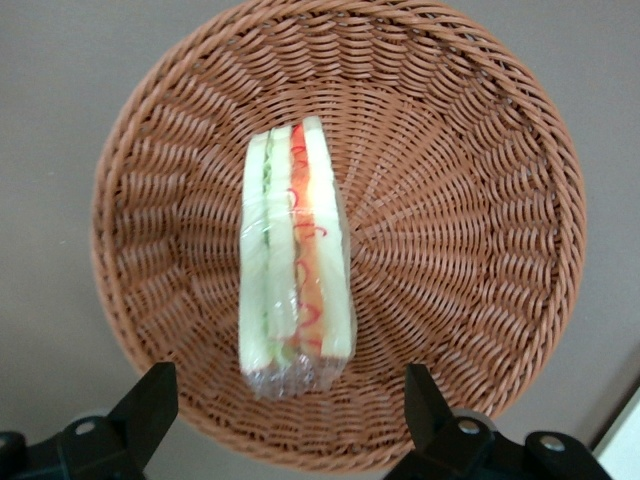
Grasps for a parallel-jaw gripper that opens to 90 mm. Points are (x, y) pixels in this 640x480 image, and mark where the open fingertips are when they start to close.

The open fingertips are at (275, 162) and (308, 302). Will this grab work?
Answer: No

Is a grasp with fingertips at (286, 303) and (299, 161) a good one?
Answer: No

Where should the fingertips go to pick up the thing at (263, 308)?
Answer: [[222, 244], [364, 225]]

